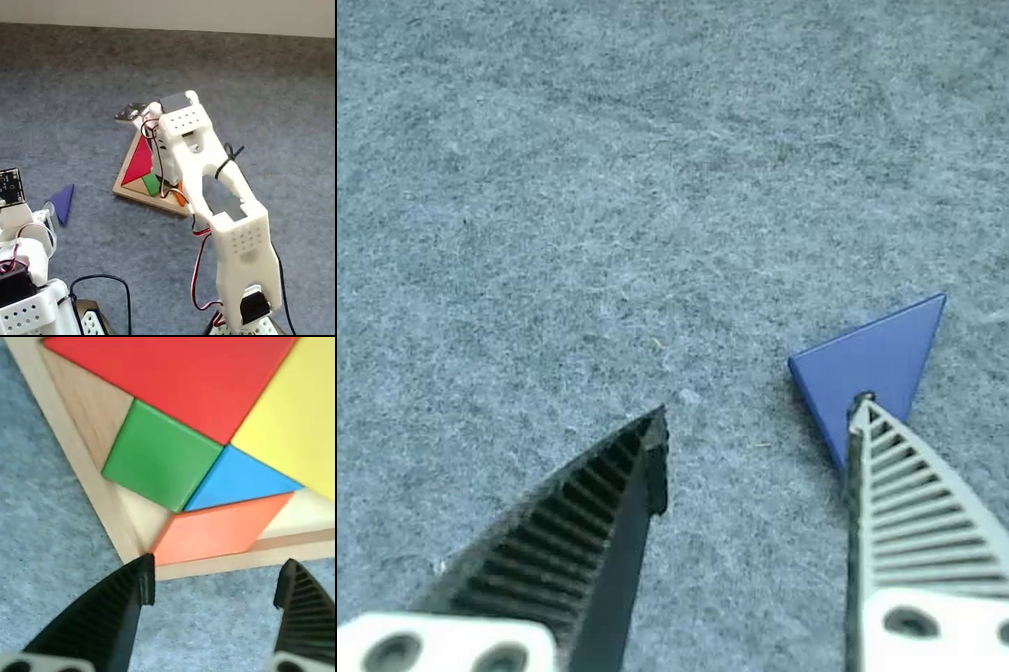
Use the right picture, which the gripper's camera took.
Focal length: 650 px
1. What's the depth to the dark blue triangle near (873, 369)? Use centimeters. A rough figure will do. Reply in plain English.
The z-distance from the camera to the dark blue triangle near (873, 369) is 17 cm.
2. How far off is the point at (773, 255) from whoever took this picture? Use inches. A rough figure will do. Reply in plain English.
Looking through the camera, the point at (773, 255) is about 8 in away.
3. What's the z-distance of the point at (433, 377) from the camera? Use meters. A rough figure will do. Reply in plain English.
The range from the camera to the point at (433, 377) is 0.20 m.
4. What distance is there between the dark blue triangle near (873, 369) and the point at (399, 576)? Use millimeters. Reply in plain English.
The dark blue triangle near (873, 369) and the point at (399, 576) are 138 mm apart.
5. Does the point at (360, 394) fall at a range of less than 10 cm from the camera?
No
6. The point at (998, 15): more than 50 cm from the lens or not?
No
